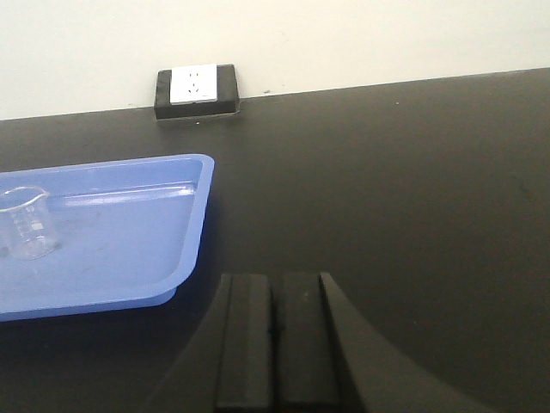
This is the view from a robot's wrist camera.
> From where this photo was taken, how far away is the point at 226,298, in millimeters? Leave out the unit.
100
> What's the z-distance of the point at 90,28 from the camera, in millimeters? Leave out the unit.
782
> farther from camera: the point at 70,381 than the point at 268,101?
Nope.
> Tell me how far into the scene the point at 26,121 sits, measured from the camera. In millimeters, please. Leave out the unit.
824
> Give me the depth of the point at 311,311. In millimeters, please. Leave out the unit.
97
> How far from the camera would you say the point at 504,186 is, in millimeters? Leave out the unit.
454
> Please estimate how far the point at 90,28 lies from the point at 26,121. In millimeters, please. Leave out the unit.
220
> Please give distance of the point at 311,311 from the point at 268,101. In millimeters, please. Leave out the unit.
700
